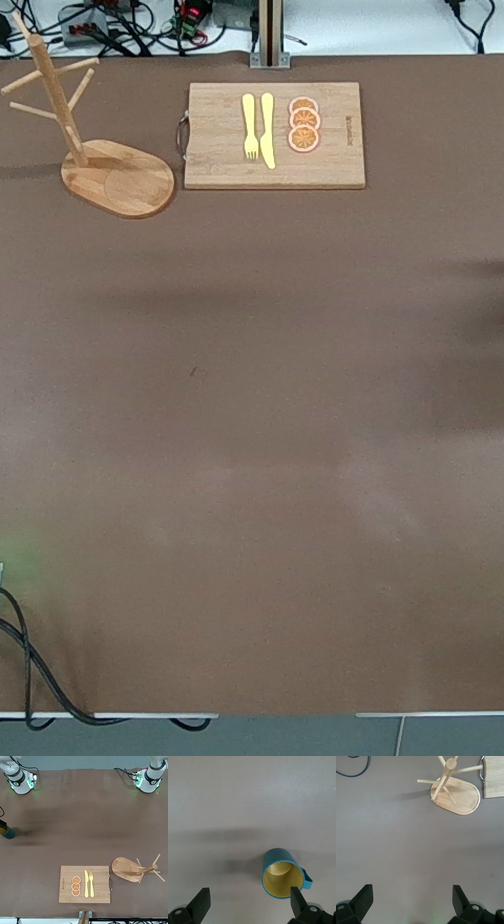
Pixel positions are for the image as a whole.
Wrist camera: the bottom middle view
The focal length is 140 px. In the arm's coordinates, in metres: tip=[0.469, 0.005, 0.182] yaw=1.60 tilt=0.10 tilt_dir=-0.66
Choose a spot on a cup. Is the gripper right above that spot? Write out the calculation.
Cup: pixel (281, 873)
Where the gripper would land: (258, 849)
Offset right in the image ≈ 0.059 m
Offset up in the image ≈ -0.062 m
Image right, in the arm's axes = (cos(yaw), sin(yaw)) = (cos(1.60), sin(1.60)) = (-0.029, 1.000)
Image up, in the arm's axes = (-sin(yaw), cos(yaw)) = (-1.000, -0.029)
Move = offset right × image right + offset up × image up = 0.059 × (-0.029, 1.000) + (-0.062) × (-1.000, -0.029) = (0.060, 0.061) m
New position = tip + move = (0.469, 0.005) + (0.060, 0.061) = (0.529, 0.066) m
Distance to move = √(0.060² + 0.061²) = 0.086 m
Lined up (within 0.02 m)? 0.086 ≥ 0.02, so no
